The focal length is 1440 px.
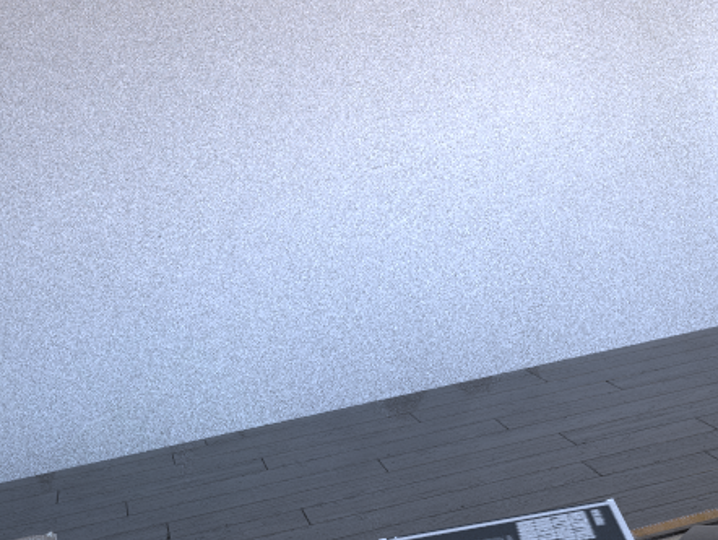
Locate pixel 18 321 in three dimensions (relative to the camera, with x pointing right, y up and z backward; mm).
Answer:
(-1011, -157, -4374)

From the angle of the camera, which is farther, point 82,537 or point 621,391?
point 621,391

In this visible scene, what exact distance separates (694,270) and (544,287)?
0.52m

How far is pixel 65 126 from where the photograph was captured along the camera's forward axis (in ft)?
14.2

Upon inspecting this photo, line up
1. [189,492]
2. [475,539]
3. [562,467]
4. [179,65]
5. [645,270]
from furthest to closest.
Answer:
[645,270] > [179,65] > [189,492] > [562,467] > [475,539]

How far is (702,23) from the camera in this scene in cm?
466

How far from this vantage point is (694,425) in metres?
3.64

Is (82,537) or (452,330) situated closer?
(82,537)

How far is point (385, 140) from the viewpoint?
4.51m

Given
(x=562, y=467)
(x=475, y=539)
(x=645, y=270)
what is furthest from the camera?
(x=645, y=270)

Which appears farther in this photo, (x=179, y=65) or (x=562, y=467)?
(x=179, y=65)

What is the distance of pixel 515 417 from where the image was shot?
4056 mm

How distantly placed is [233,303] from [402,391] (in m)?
0.61

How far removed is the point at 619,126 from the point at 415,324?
92 cm

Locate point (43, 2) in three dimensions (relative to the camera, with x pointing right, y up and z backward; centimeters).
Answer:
(-90, 76, -430)

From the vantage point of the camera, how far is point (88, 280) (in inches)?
173

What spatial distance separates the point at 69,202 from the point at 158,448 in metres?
0.79

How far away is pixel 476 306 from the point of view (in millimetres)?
4616

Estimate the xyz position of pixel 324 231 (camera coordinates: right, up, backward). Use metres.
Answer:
(-0.11, 0.12, -4.51)

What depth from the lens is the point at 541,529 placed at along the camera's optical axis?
1.52 meters

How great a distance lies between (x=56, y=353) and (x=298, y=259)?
0.78 metres

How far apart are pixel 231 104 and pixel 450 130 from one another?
2.24 ft

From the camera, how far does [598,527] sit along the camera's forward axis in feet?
4.89
